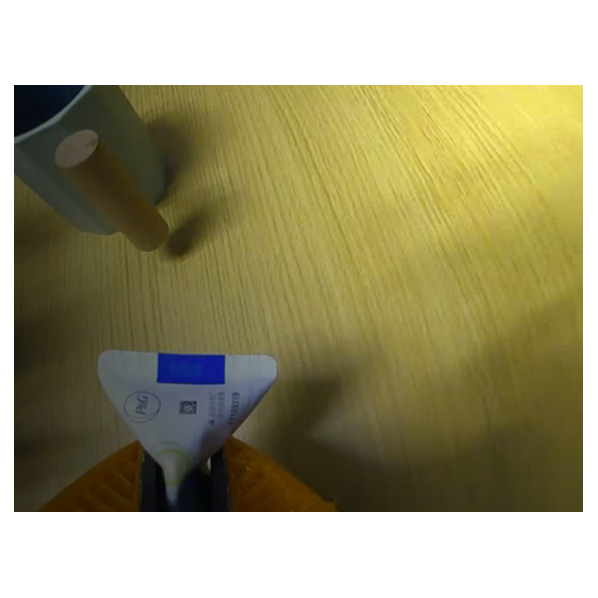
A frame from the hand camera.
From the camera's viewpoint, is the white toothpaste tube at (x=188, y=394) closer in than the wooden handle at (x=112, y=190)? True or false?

true

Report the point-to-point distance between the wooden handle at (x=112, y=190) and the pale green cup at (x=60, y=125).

about 40 millimetres

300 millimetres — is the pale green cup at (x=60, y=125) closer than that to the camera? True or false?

true

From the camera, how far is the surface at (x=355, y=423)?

about 174 millimetres

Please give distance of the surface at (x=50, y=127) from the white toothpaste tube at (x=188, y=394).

about 121 millimetres

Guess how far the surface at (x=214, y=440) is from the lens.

about 114 millimetres

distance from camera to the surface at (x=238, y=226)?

about 216 millimetres

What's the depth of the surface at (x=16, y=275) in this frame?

about 225 millimetres

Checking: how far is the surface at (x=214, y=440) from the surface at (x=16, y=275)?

about 184 millimetres

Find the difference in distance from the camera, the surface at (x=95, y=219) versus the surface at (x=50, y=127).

about 67 millimetres

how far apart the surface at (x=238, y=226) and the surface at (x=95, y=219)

about 72 millimetres

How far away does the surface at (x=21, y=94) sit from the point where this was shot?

about 177 millimetres

